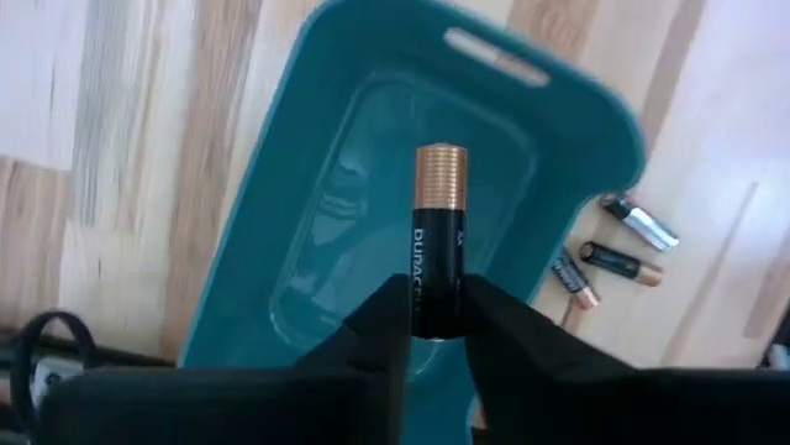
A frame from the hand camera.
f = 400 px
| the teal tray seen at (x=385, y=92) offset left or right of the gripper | left 1.8 centimetres |
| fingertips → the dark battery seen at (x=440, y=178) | 3.3 centimetres |
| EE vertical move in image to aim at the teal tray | up |
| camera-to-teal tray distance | 22.8 centimetres |
